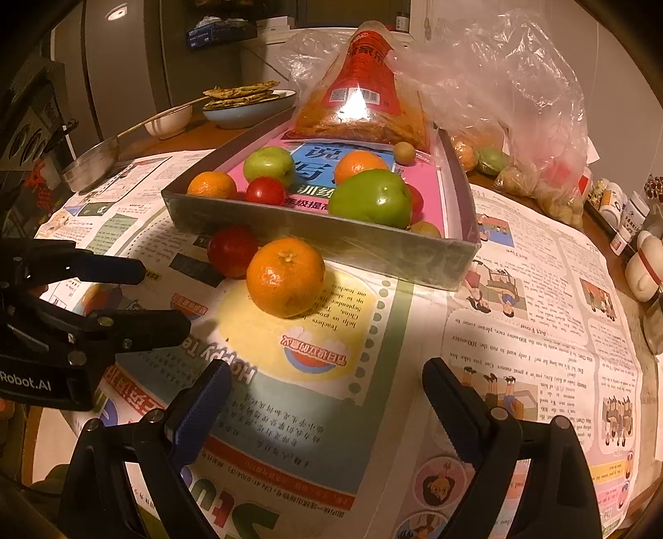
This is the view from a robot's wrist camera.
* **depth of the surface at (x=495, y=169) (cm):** 24.9
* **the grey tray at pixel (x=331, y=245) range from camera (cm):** 14.6
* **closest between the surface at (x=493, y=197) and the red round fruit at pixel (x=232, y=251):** red round fruit at pixel (x=232, y=251)
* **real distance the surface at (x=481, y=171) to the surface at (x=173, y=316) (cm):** 36.3
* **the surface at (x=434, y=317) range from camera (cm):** 13.8
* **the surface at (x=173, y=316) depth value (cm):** 10.3
